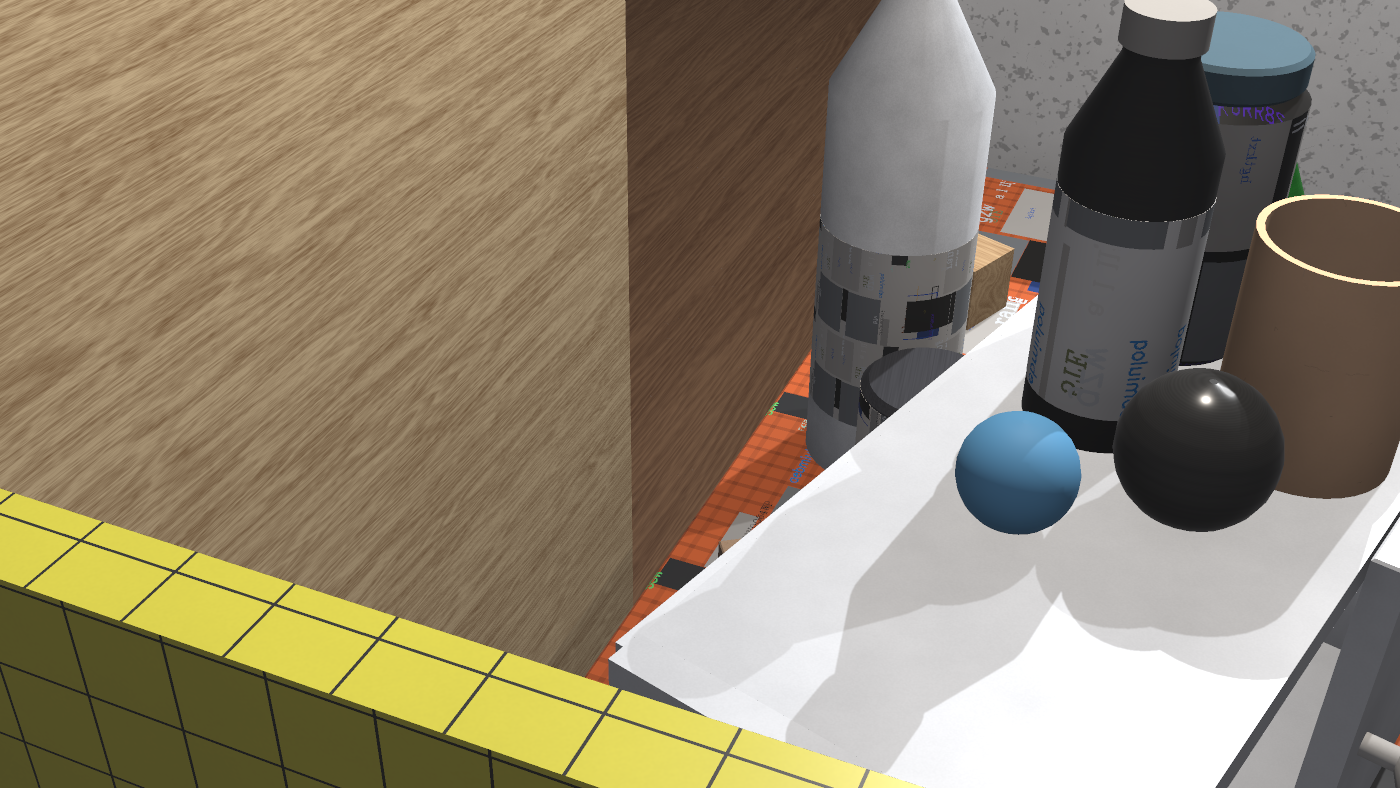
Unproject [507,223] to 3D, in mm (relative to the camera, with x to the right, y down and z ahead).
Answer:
(-153, -136, 1228)

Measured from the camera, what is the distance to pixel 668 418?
8.068 ft

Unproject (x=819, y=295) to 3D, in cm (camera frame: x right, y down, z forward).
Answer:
(6.8, -5.6, 87.3)

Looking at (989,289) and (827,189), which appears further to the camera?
(989,289)

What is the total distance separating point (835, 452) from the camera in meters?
0.907

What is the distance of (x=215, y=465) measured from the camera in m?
0.944

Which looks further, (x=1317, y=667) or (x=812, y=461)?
(x=812, y=461)

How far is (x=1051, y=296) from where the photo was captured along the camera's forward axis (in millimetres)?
563

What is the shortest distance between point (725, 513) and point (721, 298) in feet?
6.245

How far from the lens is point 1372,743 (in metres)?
0.597

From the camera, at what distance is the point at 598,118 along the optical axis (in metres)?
1.341

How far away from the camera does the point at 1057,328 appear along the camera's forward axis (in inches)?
22.22

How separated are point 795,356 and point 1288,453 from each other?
2066mm

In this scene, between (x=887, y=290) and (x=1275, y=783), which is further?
(x=887, y=290)

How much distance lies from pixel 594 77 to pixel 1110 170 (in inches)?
33.40

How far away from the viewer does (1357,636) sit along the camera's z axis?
0.549 m

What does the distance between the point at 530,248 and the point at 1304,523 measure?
2.718ft
